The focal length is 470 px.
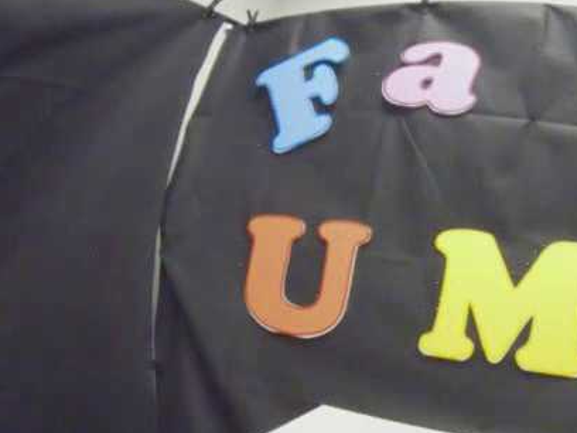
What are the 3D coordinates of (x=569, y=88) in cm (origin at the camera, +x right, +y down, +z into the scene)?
(58.8, -37.3, 86.2)

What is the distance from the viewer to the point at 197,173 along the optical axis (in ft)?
4.25

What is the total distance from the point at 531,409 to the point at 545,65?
0.89 metres

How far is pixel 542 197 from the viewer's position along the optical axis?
837 mm

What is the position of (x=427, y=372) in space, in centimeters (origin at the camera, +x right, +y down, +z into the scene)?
(28.3, 36.9, 85.9)

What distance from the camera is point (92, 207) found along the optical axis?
41.86 inches

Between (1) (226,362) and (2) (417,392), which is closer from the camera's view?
(2) (417,392)

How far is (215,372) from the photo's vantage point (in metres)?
1.10

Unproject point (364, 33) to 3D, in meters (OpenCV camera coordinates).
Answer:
(0.153, -0.580, 1.157)

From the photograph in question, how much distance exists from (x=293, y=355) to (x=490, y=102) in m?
0.81

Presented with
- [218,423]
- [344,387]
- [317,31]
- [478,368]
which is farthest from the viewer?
[317,31]

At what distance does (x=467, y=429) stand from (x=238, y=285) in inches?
26.43

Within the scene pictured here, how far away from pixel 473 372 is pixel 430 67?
82.9 cm

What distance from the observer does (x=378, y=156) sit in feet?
3.42

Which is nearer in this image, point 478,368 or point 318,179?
point 478,368

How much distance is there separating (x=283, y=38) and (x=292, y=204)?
615 mm

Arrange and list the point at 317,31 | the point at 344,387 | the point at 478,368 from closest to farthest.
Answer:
the point at 478,368 < the point at 344,387 < the point at 317,31

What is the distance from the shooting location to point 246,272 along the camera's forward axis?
44.56 inches

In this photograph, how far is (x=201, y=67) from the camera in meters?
1.30

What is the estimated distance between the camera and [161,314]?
122.0cm

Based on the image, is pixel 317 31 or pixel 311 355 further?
pixel 317 31

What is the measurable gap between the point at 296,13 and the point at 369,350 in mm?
1211

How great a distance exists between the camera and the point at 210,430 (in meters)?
1.08
